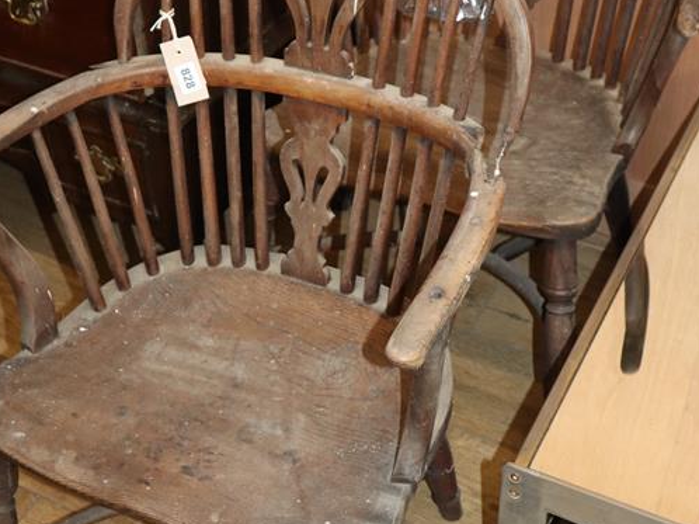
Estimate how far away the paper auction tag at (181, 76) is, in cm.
135.4
